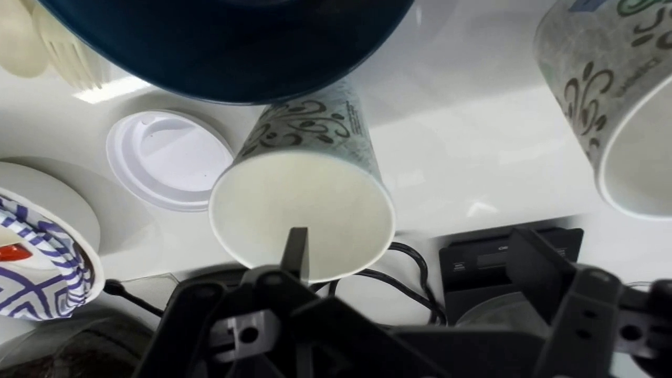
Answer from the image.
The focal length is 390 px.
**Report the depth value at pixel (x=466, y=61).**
Roughly 9.6 in.

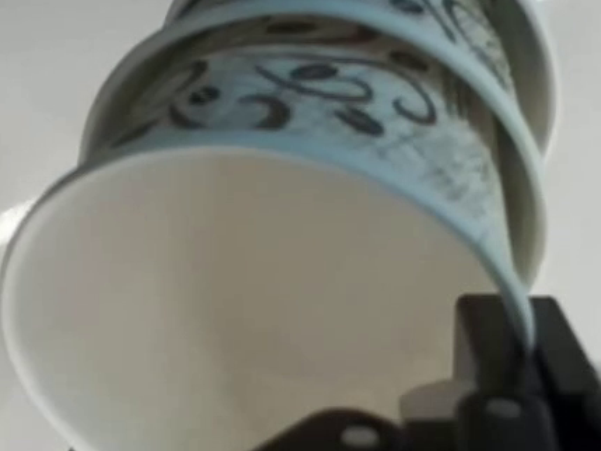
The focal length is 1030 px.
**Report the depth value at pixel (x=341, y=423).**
Roughly 4.8 in.

